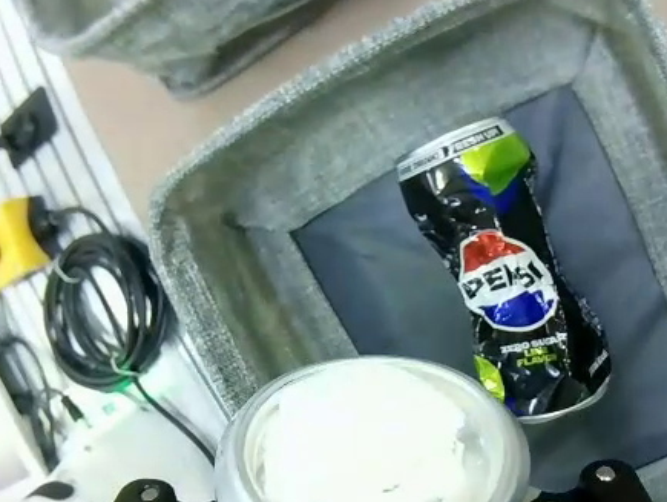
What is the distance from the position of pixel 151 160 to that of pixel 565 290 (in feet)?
0.798

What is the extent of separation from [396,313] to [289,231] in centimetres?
7.1

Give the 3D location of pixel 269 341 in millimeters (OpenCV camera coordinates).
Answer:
(-33, 45, 277)

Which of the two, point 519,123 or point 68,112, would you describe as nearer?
point 519,123

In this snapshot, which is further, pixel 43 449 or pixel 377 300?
pixel 43 449

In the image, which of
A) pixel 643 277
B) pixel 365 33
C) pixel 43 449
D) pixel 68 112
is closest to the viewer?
pixel 643 277

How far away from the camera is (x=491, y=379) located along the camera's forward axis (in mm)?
234

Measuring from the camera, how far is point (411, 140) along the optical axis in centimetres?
26.5

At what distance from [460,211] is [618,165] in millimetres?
85

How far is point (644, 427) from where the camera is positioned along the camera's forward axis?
252mm

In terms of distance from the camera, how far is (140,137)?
32.4 cm

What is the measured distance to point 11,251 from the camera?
0.486 meters

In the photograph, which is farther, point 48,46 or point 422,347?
point 422,347

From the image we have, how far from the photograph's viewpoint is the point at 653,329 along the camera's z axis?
0.244m

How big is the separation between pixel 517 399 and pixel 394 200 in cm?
11.3

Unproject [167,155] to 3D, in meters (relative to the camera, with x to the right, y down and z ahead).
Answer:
(-0.099, -0.057, 0.321)

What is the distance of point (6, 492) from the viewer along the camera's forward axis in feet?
1.806

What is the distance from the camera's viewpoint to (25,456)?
21.66 inches

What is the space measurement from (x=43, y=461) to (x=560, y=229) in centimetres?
60.1

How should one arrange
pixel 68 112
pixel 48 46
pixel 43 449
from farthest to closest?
pixel 43 449
pixel 68 112
pixel 48 46

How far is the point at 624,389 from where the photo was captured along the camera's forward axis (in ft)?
0.832

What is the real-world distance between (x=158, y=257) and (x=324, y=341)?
105 millimetres

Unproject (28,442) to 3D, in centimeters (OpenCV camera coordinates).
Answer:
(-35.8, 21.4, 55.5)
